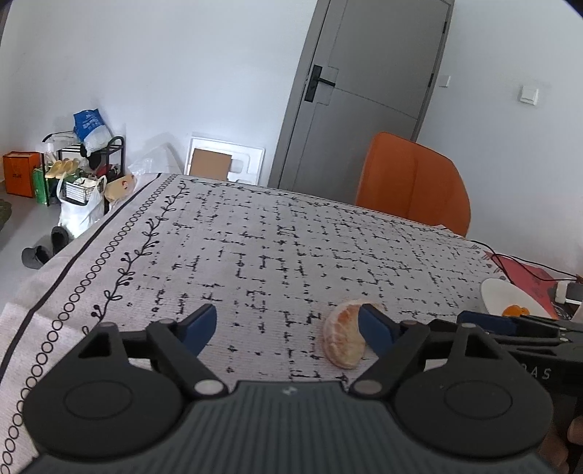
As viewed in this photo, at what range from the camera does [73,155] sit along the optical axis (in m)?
1.28

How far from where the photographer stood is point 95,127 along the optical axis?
1.24 metres

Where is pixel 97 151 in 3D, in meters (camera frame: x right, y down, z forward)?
(-1.185, -0.568, 1.293)

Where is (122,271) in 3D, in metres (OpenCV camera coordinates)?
(-0.155, 0.026, 0.216)

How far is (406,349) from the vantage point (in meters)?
0.08

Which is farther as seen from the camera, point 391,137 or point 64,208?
point 64,208

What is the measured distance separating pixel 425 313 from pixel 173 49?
1761 mm

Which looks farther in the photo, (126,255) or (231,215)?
(231,215)

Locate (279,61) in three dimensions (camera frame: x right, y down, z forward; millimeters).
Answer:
(-59, -1059, 1317)

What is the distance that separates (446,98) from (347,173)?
0.84 m

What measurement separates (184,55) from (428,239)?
63.47 inches

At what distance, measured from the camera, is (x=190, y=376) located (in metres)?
0.06

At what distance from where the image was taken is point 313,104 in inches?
57.68

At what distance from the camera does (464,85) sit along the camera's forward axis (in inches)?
43.90

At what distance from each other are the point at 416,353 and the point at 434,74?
76.98 inches

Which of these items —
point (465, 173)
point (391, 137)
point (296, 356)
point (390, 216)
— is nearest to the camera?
point (296, 356)

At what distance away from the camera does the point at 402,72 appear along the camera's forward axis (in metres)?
1.37

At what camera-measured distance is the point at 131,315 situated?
0.18m

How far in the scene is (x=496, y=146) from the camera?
3.041 feet

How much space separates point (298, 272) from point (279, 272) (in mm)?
22

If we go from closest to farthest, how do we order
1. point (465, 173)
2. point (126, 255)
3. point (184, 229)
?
point (126, 255) < point (184, 229) < point (465, 173)

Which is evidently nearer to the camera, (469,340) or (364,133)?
(469,340)

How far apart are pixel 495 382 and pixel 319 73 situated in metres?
1.68
